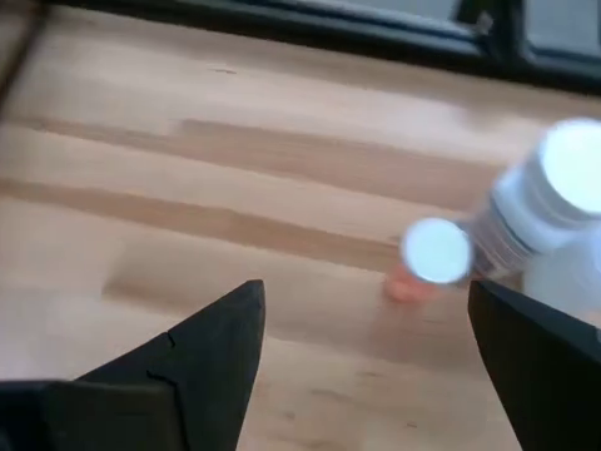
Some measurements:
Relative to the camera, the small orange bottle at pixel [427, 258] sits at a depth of 15.2 cm.
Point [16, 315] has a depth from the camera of 21.6 cm.
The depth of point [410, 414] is 18.7 cm.
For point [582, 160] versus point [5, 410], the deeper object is point [582, 160].
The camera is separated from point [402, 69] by 25.9 cm.
